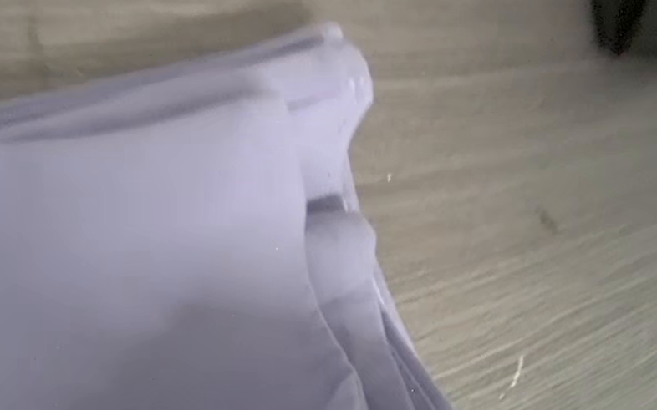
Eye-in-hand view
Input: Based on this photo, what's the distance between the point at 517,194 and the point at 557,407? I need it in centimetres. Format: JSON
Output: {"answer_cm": 8.2}
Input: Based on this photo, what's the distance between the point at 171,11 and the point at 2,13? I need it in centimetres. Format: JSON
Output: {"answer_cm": 4.7}
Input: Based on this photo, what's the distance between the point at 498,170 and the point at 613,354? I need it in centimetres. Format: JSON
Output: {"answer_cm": 10.1}
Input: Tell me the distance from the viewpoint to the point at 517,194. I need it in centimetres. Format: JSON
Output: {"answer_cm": 24.8}
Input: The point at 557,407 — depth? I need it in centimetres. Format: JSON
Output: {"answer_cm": 25.2}
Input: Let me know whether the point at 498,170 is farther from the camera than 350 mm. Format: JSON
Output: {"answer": false}
